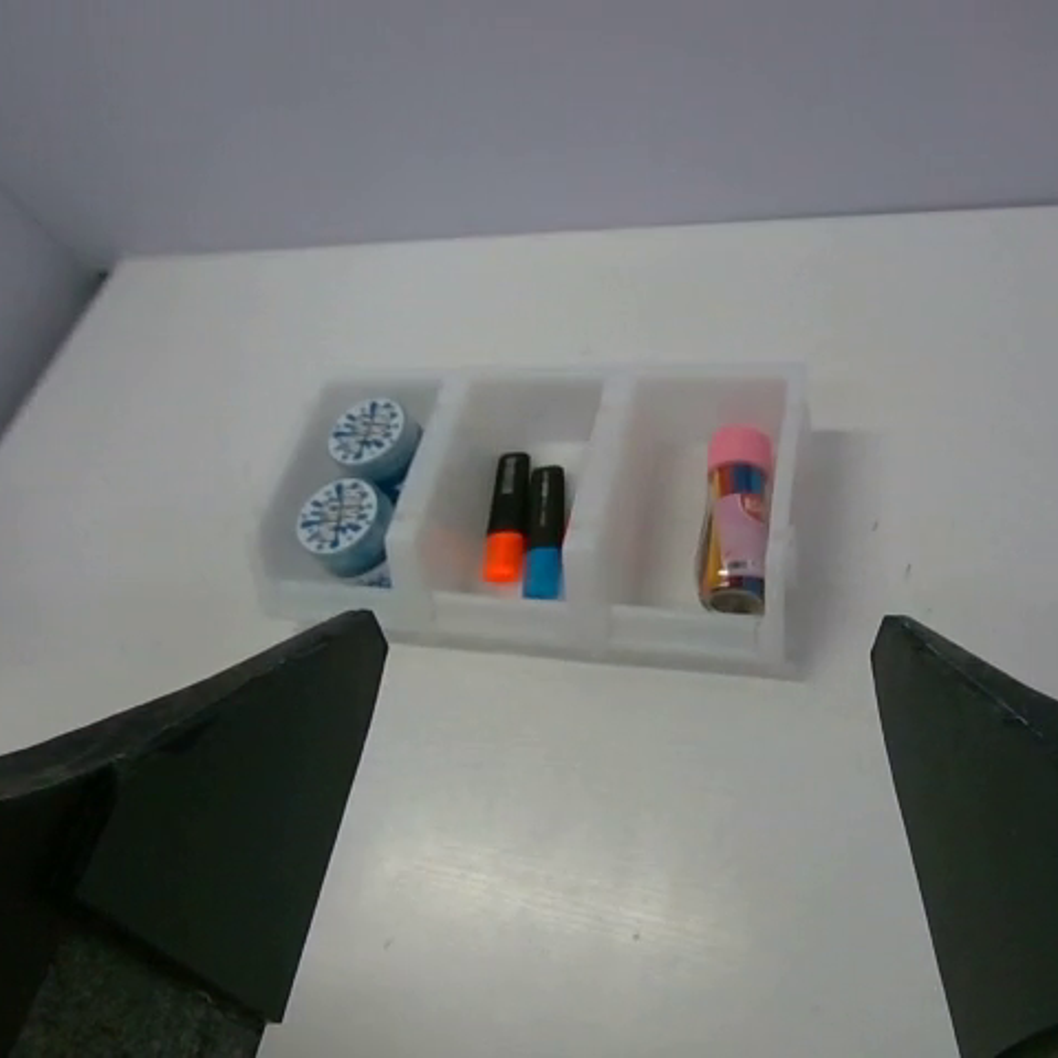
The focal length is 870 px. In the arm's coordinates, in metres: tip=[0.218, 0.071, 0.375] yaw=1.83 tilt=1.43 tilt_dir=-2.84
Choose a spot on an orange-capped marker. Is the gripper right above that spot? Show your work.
Orange-capped marker: pixel (501, 567)
Where the gripper would land: (817, 919)
Offset right in the picture ≈ -0.189 m
Offset up in the picture ≈ 0.219 m
Picture right, in the arm's axes = (cos(yaw), sin(yaw)) = (cos(1.83), sin(1.83)) = (-0.256, 0.967)
Picture up, in the arm's axes = (-sin(yaw), cos(yaw)) = (-0.967, -0.256)
Move = offset right · picture right + offset up · picture up = -0.189 · (-0.256, 0.967) + 0.219 · (-0.967, -0.256) = (-0.163, -0.239) m
Goal = tip + move = (0.218, 0.071) + (-0.163, -0.239) = (0.055, -0.168) m
Length of the move = √((-0.163)² + (-0.239)²) = 0.289 m
Lined up (within 0.02 m)? 0.289 ≥ 0.02, so no
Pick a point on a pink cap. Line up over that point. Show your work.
Pink cap: pixel (732, 441)
Where the gripper would land: (817, 919)
Offset right in the picture ≈ -0.025 m
Offset up in the picture ≈ 0.277 m
Picture right, in the arm's axes = (cos(yaw), sin(yaw)) = (cos(1.83), sin(1.83)) = (-0.256, 0.967)
Picture up, in the arm's axes = (-sin(yaw), cos(yaw)) = (-0.967, -0.256)
Move = offset right · picture right + offset up · picture up = -0.025 · (-0.256, 0.967) + 0.277 · (-0.967, -0.256) = (-0.261, -0.095) m
Goal = tip + move = (0.218, 0.071) + (-0.261, -0.095) = (-0.043, -0.024) m
Length of the move = √((-0.261)² + (-0.095)²) = 0.278 m
Lined up before moving (within 0.02 m)? 0.278 ≥ 0.02, so no
